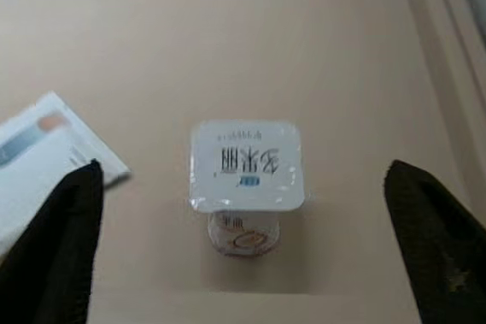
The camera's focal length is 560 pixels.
[INFO] the small white foil-lidded yogurt cup span across: 63 mm
[INFO] depth of the small white foil-lidded yogurt cup: 317 mm
